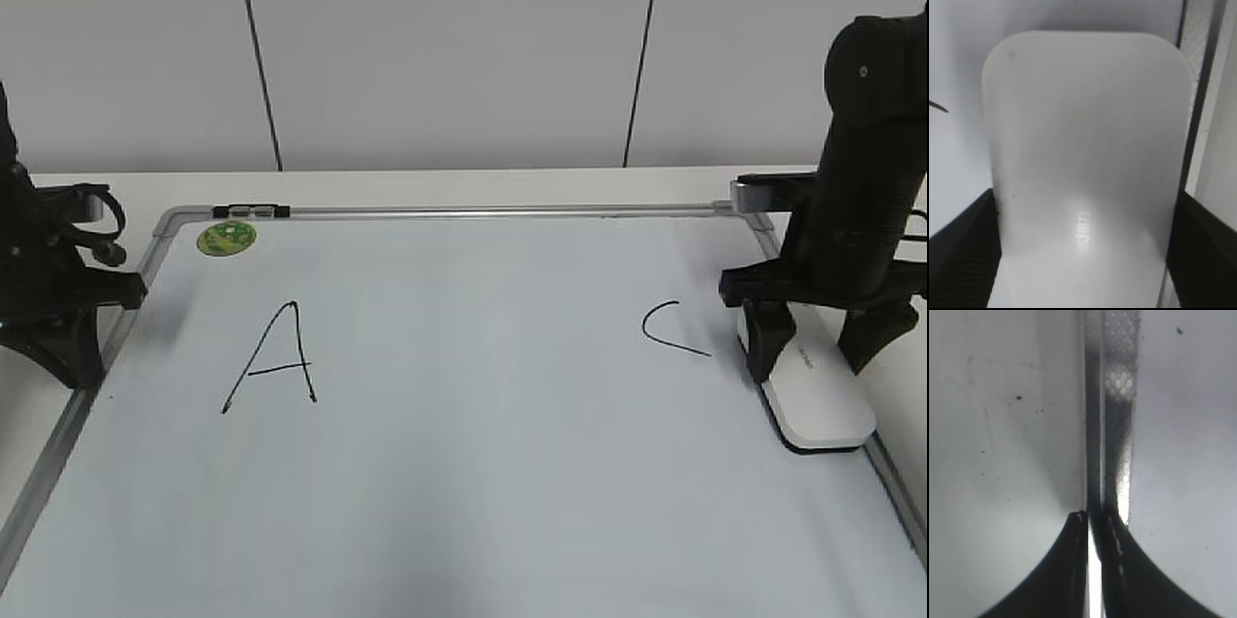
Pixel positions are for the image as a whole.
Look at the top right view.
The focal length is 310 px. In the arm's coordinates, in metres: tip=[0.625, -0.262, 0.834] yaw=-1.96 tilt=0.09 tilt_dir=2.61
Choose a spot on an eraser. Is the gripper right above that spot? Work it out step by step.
Eraser: pixel (1084, 128)
Spot straight below the gripper: (1082, 208)
Error right in the image ≈ 0.000 m
Error up in the image ≈ 0.037 m
Image right, in the arm's axes = (cos(yaw), sin(yaw)) = (cos(-1.96), sin(-1.96)) = (-0.379, -0.925)
Image up, in the arm's axes = (-sin(yaw), cos(yaw)) = (0.925, -0.379)
Move = error right · image right + error up · image up = 0.000 · (-0.379, -0.925) + 0.037 · (0.925, -0.379) = (0.034, -0.014) m
Target = tip + move = (0.625, -0.262) + (0.034, -0.014) = (0.659, -0.276) m
Length of the move = √(0.034² + (-0.014)²) = 0.037 m
Lined up (within 0.02 m)? 0.037 ≥ 0.02, so no
